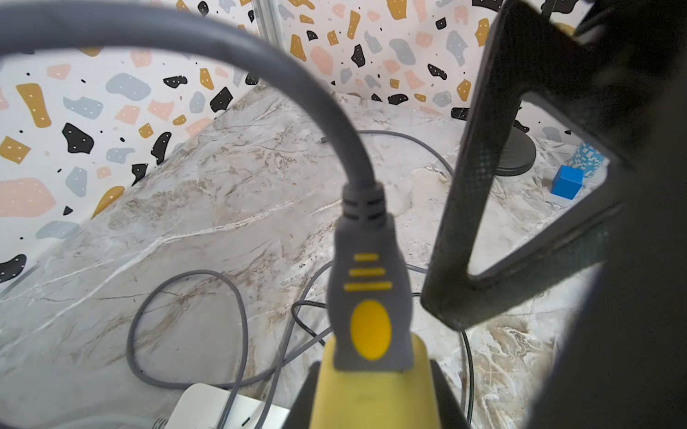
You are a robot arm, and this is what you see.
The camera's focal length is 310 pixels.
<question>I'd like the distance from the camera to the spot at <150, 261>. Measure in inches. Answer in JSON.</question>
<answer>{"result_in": 16.7}</answer>
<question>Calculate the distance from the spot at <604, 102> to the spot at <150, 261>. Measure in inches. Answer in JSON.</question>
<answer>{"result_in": 18.8}</answer>
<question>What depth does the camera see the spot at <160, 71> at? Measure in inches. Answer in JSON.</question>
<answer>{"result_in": 20.7}</answer>
